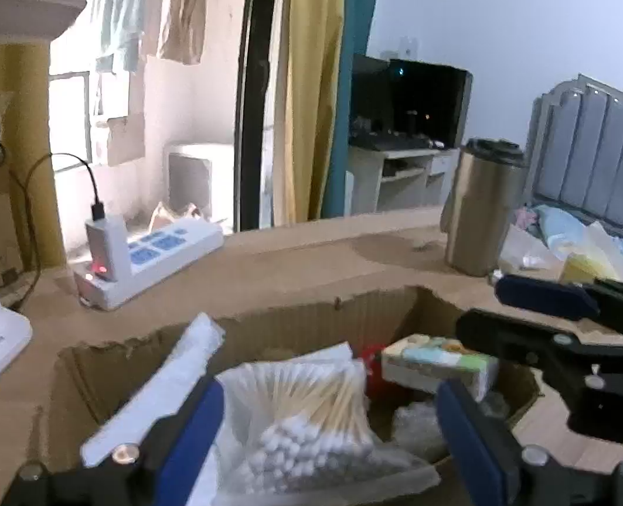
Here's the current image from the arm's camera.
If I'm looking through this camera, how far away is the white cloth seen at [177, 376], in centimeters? 14.4
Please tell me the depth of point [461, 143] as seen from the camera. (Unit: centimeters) 183.8
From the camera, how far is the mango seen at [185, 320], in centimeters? not in the image
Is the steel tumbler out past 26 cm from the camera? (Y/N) Y
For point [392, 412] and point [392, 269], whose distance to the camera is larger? point [392, 269]
